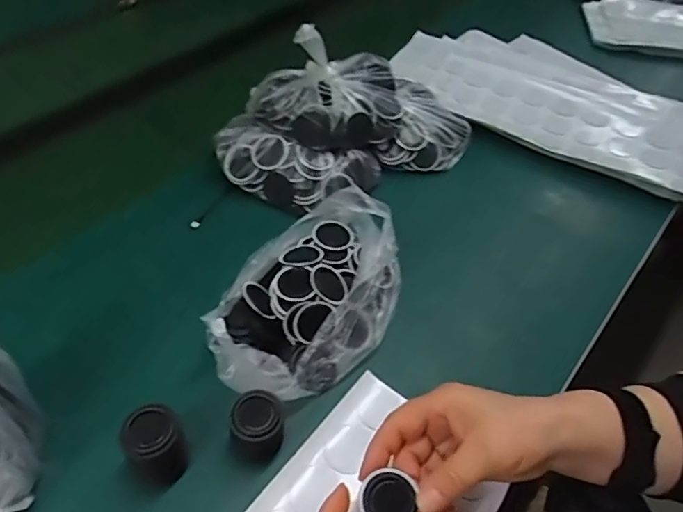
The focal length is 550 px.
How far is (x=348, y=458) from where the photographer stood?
0.416 metres

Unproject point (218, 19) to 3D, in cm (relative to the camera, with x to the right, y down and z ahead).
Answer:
(-22.2, -42.7, 98.5)

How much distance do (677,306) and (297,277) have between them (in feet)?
3.904

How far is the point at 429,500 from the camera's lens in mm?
334

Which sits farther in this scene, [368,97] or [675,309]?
[675,309]

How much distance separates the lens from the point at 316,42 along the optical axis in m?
0.531

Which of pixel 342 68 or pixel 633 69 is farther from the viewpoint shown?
pixel 633 69

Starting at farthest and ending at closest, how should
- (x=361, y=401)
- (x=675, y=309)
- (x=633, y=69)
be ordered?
(x=675, y=309)
(x=633, y=69)
(x=361, y=401)

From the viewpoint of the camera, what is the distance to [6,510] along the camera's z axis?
0.353 meters

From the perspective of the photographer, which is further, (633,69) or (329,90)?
(633,69)

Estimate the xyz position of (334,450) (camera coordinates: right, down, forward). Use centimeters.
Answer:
(-0.6, 14.8, 41.7)

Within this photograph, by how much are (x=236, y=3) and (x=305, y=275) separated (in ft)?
2.303

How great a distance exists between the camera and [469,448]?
1.109 feet

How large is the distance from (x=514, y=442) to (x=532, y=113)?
482mm

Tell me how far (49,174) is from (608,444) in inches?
34.03

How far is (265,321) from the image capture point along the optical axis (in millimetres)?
461

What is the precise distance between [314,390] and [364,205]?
168 mm

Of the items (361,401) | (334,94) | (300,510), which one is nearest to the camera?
(300,510)

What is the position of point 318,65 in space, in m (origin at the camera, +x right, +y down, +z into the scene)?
(-0.024, -0.198, 0.568)

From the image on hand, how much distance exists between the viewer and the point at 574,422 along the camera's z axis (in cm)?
35.6

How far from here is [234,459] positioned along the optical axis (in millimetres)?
423

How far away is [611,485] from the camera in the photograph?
14.53 inches

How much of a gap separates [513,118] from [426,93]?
4.61 inches
